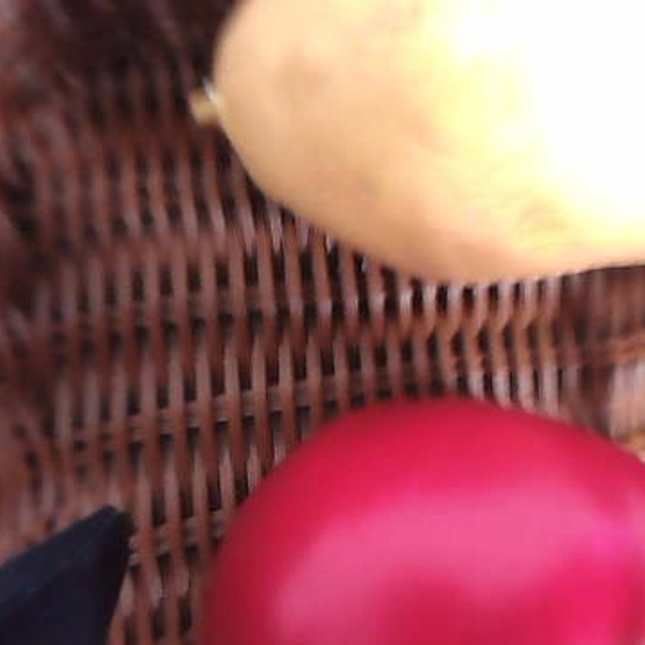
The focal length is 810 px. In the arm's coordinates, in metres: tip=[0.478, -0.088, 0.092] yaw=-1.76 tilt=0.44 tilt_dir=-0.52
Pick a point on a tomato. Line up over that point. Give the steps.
Tomato: pixel (473, 588)
Spot straight below the gripper: (438, 526)
Offset right in the image ≈ 0.000 m
Offset up in the image ≈ -0.002 m
Image right, in the arm's axes = (cos(yaw), sin(yaw)) = (cos(-1.76), sin(-1.76)) = (-0.188, -0.982)
Image up, in the arm's axes = (-sin(yaw), cos(yaw)) = (0.982, -0.188)
Move = offset right * image right + offset up * image up = 0.000 * (-0.188, -0.982) + (-0.002) * (0.982, -0.188) = (-0.002, 0.000) m
Target = tip + move = (0.478, -0.088) + (-0.002, 0.000) = (0.476, -0.088) m
Length of the move = sqrt((-0.002)^2 + 0.000^2) = 0.002 m
Lined up before moving (within 0.02 m)? 0.002 < 0.02, so yes
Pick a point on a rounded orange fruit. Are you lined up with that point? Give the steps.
Rounded orange fruit: pixel (518, 78)
Spot straight below the gripper: (438, 526)
Offset right in the image ≈ 0.010 m
Offset up in the image ≈ 0.062 m
Image right, in the arm's axes = (cos(yaw), sin(yaw)) = (cos(-1.76), sin(-1.76)) = (-0.188, -0.982)
Image up, in the arm's axes = (-sin(yaw), cos(yaw)) = (0.982, -0.188)
Move = offset right * image right + offset up * image up = 0.010 * (-0.188, -0.982) + 0.062 * (0.982, -0.188) = (0.059, -0.021) m
Target = tip + move = (0.478, -0.088) + (0.059, -0.021) = (0.537, -0.109) m
Length of the move = sqrt(0.059^2 + (-0.021)^2) = 0.063 m
Lined up (within 0.02 m)? 0.063 >= 0.02, so no
